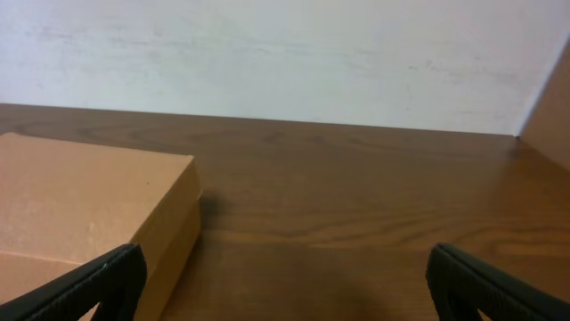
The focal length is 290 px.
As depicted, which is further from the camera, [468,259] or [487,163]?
[487,163]

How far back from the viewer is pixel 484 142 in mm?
606

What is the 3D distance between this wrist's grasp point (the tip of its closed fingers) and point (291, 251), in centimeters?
22.8

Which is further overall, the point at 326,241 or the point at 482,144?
the point at 482,144

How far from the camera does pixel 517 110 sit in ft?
2.014

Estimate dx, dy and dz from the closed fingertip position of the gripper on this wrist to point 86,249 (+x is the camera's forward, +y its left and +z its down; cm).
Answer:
(7.8, 11.8, 1.9)

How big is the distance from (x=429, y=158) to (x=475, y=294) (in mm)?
509

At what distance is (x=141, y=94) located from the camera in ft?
1.947

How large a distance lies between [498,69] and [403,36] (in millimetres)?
212

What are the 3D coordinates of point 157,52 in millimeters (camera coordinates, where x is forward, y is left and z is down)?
(550, 240, -205)

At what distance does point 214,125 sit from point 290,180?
0.744 feet

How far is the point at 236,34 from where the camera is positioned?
1.755 ft

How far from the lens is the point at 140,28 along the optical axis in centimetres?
52.9

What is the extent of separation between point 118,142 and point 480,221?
55.8 centimetres

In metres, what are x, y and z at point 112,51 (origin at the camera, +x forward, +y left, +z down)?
(0.549, 0.325, -0.207)

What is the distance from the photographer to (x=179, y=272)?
0.272 meters

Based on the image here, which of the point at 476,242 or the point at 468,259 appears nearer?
the point at 468,259

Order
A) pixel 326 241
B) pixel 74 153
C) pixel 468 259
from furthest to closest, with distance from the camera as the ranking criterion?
pixel 326 241
pixel 74 153
pixel 468 259

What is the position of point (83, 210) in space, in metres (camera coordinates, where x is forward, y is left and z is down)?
(0.201, 0.140, 0.036)

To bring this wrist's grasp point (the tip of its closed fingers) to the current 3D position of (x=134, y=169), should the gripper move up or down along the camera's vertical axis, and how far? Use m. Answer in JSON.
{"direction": "up", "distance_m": 0.026}

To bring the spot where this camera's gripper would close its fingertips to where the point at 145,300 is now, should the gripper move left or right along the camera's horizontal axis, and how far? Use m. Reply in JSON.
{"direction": "left", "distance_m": 0.040}

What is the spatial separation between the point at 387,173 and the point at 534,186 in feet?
0.801

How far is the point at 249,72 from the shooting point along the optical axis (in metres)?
0.573

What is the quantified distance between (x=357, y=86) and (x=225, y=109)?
277 millimetres

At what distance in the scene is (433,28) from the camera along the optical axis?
1.750 feet

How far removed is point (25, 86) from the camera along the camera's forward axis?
0.586 metres

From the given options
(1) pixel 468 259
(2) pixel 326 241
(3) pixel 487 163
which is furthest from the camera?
(3) pixel 487 163
